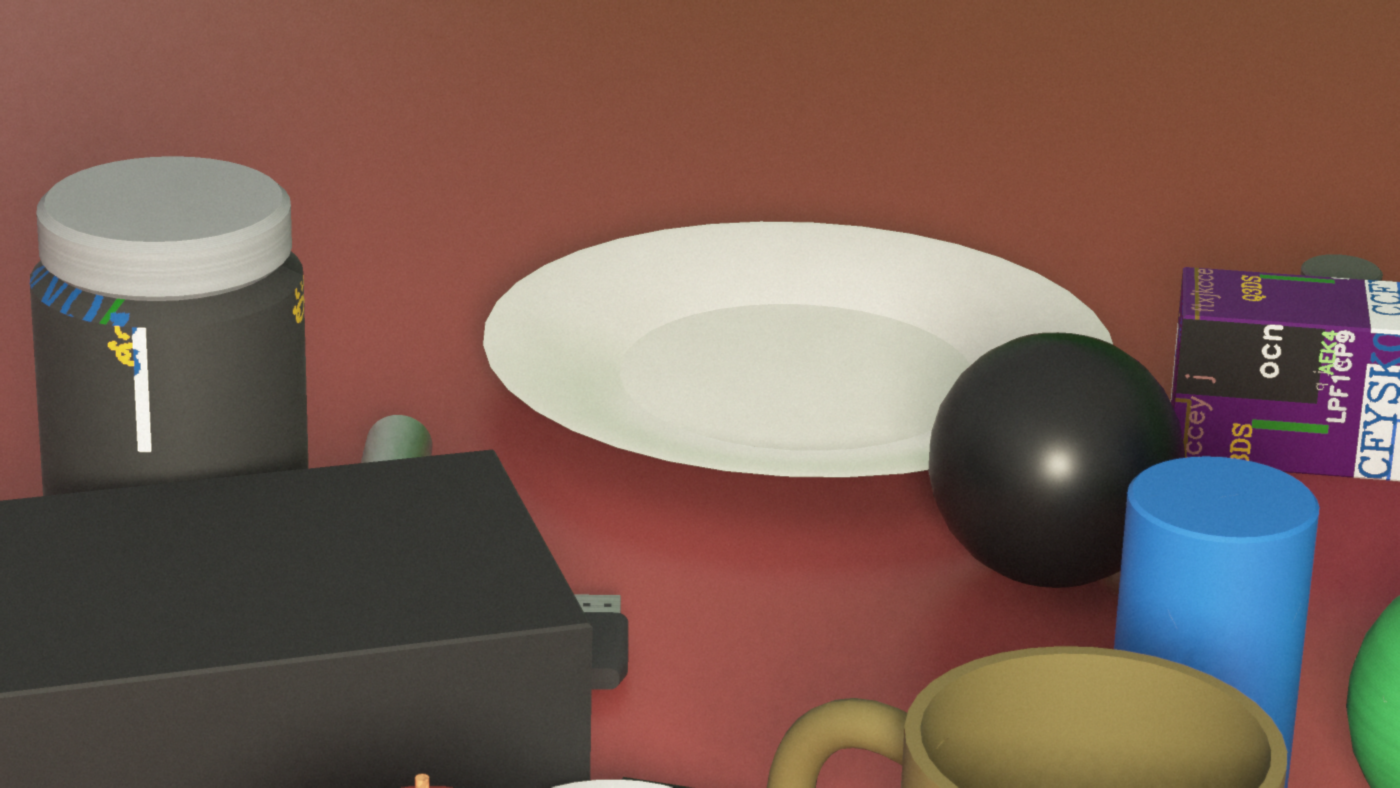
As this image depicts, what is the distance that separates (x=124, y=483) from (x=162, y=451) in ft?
0.044

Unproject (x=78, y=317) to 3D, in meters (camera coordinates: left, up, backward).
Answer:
(0.147, 0.018, -0.795)

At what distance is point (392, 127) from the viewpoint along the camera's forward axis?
1.178 metres

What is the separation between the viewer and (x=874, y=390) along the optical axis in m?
0.976

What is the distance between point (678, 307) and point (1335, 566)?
0.231m

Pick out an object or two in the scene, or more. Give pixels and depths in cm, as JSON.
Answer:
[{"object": "plate", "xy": [766, 342], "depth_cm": 100.5}, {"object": "ball", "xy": [1048, 455], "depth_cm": 83.6}]

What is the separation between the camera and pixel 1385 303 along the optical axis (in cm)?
93.7

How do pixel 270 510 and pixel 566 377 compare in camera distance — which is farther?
pixel 566 377

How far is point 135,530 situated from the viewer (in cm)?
77.0

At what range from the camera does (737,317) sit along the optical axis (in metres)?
1.022

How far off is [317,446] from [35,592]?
0.205 m

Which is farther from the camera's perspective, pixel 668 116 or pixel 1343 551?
pixel 668 116

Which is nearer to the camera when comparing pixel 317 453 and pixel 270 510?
pixel 270 510

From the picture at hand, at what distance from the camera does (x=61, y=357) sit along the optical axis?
80.3 centimetres

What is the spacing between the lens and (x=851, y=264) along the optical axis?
1044mm

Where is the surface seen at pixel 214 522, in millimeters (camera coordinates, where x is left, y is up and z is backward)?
(112, -30, -775)

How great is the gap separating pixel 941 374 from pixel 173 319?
0.907 ft

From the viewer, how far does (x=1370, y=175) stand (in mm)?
1159
